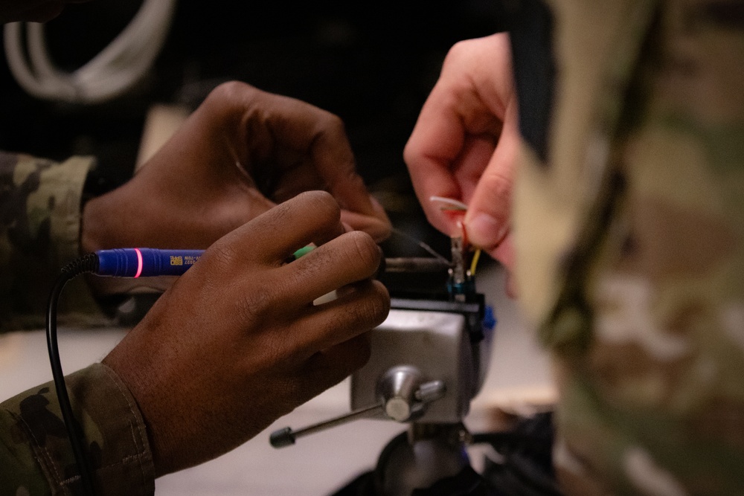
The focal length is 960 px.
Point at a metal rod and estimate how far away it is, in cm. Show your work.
Pixel: (415, 265)
Opposite edges: (385, 265), (450, 265)
Apparent size = 450 - 385 = 65 px
Actual size ≈ 3.4 cm
Depth = focal length · actual size / apparent size = 960 · 3.4 / 65 = 50.2 cm
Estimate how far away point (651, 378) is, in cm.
31.0
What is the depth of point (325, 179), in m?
0.522
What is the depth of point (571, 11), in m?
0.319
